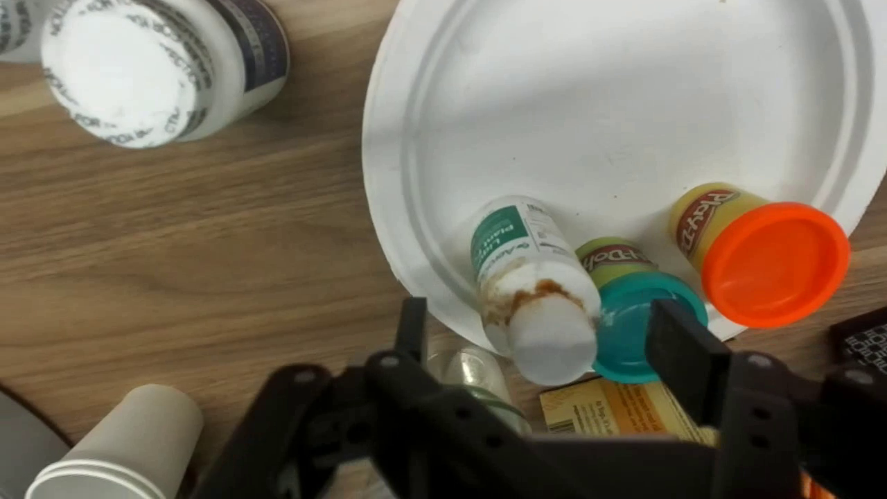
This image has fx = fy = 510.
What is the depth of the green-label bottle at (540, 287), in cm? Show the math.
Actual size ≈ 4.0 cm
Edge pixels: (481, 322), (581, 263)
Size in pixels = √((581 - 481)² + (322 - 263)²) = 116 px
Distance from the camera = focal length · actual size / size in pixels = 510 · 4.0 / 116 = 17.6 cm
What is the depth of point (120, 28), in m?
0.128
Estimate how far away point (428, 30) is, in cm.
18.5
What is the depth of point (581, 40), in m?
0.204
